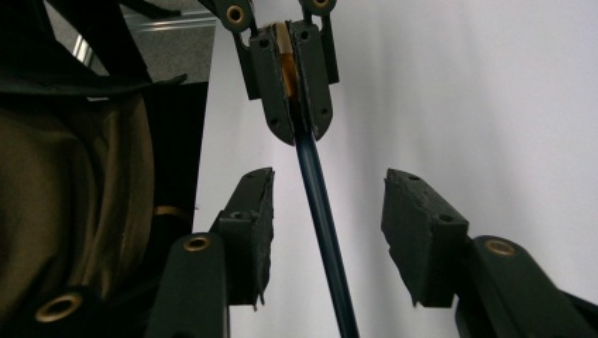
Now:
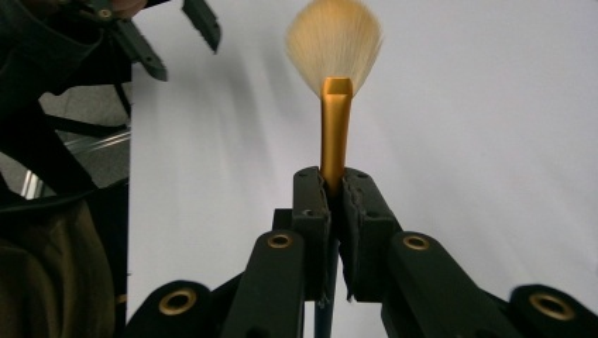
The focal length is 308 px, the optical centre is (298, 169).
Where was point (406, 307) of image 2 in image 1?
on the gripper
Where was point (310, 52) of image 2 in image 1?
out of view
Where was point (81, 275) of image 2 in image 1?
[124, 176]
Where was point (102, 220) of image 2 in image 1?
[153, 122]
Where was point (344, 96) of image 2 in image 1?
moved
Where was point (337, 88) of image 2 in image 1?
moved
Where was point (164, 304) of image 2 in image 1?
on the gripper
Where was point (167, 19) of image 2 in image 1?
out of view
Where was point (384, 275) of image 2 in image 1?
on the gripper
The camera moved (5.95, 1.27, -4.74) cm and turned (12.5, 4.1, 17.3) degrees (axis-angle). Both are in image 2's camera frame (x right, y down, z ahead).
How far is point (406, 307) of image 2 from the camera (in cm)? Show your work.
In image 1: it moves with the camera, so can't triangulate
Estimated depth ~ 6.5 cm
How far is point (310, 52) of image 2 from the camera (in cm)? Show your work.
In image 1: out of view, so can't triangulate
Estimated depth ~ 9.1 cm
